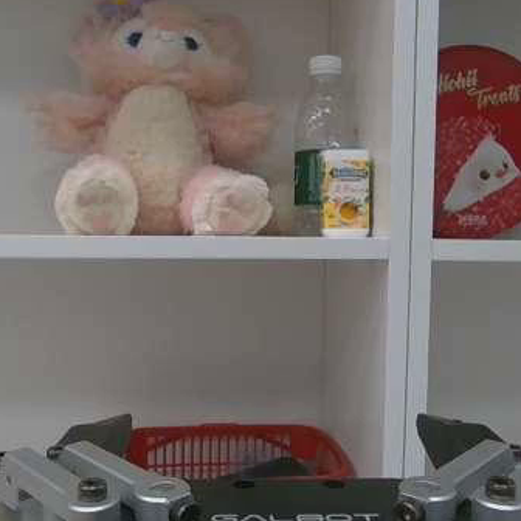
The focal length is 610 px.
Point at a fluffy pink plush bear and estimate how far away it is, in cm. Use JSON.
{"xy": [165, 129], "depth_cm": 60.0}
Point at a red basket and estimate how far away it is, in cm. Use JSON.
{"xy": [202, 451], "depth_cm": 74.5}
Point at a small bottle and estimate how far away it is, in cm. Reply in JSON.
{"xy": [323, 121], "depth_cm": 59.8}
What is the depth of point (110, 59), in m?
0.622
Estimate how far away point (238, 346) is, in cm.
75.1
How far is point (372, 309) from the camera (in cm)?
56.3
